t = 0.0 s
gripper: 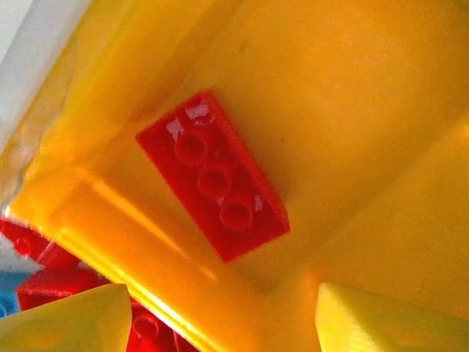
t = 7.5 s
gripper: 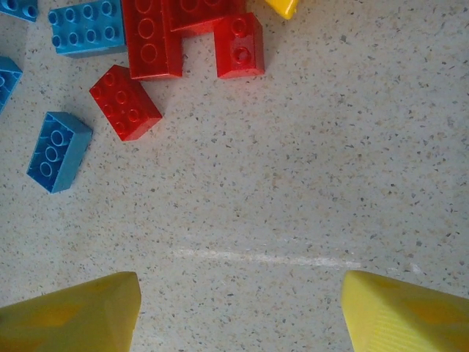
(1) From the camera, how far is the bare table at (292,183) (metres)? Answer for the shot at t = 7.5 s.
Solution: 0.209
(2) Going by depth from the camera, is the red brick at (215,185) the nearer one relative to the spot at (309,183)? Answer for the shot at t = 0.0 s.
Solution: yes
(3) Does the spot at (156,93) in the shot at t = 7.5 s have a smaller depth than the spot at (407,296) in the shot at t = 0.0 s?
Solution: no
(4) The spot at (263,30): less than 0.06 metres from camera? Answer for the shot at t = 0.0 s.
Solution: no
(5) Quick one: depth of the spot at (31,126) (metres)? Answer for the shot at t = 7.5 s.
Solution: 0.269
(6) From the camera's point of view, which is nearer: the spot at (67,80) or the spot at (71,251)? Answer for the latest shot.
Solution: spot at (67,80)
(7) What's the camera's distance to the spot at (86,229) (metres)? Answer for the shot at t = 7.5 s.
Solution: 0.276
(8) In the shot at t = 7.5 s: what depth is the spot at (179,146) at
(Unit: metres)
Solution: 0.229
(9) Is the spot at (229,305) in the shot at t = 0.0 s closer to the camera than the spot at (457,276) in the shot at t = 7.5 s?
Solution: yes
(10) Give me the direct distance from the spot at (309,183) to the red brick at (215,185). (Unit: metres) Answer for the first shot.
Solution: 0.045
